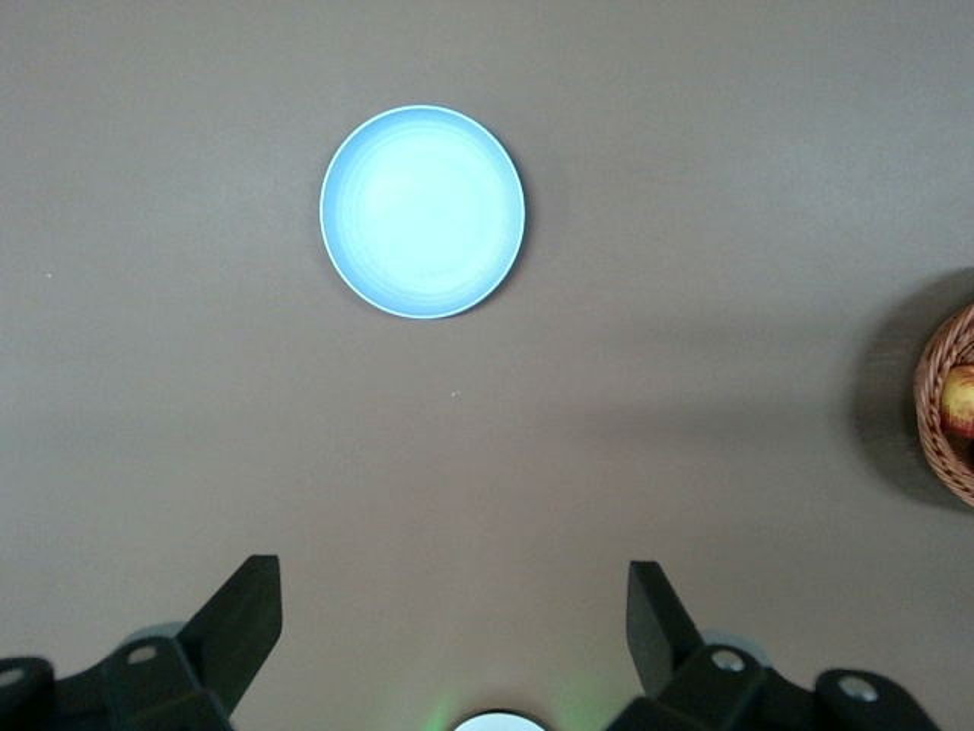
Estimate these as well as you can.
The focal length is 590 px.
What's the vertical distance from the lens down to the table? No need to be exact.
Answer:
60 cm
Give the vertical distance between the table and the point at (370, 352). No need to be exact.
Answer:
0 cm
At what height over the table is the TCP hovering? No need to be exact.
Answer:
45 cm
